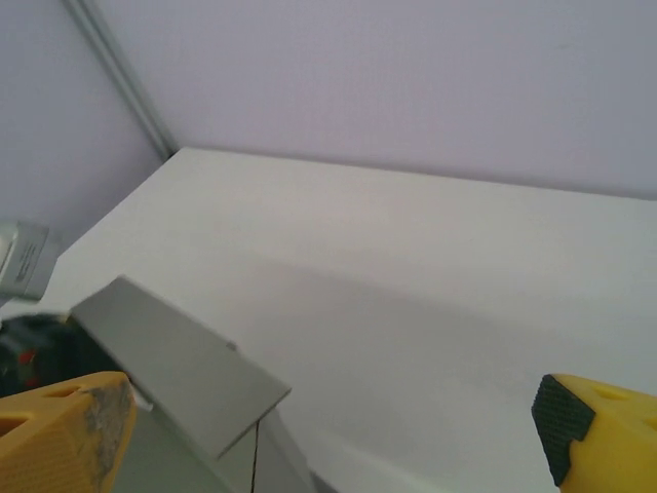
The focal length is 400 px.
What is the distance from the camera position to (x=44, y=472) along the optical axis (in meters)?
0.069

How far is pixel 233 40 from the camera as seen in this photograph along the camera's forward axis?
0.563 metres

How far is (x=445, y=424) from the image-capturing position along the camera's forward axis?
0.333 m

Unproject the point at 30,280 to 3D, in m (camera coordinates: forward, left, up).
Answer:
(0.224, 0.170, -0.020)

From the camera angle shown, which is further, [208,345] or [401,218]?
[401,218]

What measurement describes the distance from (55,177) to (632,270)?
0.824 meters

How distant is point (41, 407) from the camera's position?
75 mm

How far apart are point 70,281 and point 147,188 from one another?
218 mm

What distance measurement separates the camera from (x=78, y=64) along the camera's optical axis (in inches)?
25.91

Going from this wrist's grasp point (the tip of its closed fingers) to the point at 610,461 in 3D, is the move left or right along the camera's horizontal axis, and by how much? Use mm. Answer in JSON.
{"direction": "right", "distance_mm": 48}

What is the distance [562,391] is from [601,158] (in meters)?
0.465

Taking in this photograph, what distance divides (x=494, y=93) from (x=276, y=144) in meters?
0.361

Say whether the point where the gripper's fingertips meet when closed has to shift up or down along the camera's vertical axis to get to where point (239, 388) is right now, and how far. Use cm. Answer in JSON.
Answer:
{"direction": "down", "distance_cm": 2.7}

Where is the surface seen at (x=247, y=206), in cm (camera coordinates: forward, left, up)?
(61.5, 12.7, 5.9)

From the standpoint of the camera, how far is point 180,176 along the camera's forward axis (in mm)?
731

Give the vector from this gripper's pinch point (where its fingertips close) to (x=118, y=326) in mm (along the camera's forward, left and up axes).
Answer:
(142, 127, -12)

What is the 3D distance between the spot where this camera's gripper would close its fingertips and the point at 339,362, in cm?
31.3

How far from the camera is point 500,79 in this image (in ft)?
1.426

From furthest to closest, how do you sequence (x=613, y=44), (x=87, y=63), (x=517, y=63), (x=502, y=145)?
(x=87, y=63) > (x=502, y=145) > (x=517, y=63) > (x=613, y=44)

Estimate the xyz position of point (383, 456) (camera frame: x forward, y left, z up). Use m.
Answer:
(0.328, -0.043, -0.173)

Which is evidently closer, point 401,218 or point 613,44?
point 613,44

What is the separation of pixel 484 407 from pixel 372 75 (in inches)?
15.61

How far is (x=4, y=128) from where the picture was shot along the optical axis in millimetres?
592

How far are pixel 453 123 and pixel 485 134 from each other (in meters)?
0.041

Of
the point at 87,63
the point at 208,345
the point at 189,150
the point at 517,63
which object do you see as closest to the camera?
the point at 208,345

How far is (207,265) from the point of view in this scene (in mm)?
543

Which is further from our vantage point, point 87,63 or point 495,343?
point 87,63
